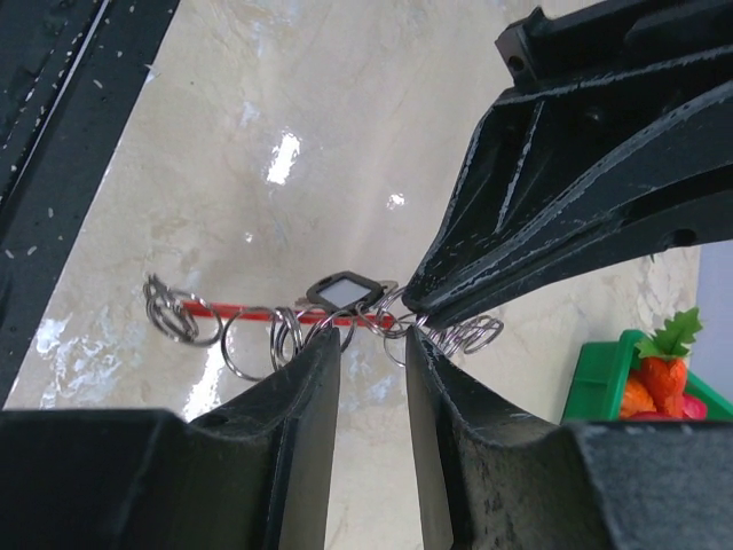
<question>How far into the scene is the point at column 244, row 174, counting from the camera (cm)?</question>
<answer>33.0 cm</answer>
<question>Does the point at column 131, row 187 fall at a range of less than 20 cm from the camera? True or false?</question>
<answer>False</answer>
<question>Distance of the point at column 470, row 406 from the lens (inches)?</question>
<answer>3.2 in</answer>
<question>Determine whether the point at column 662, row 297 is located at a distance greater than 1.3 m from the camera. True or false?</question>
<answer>False</answer>
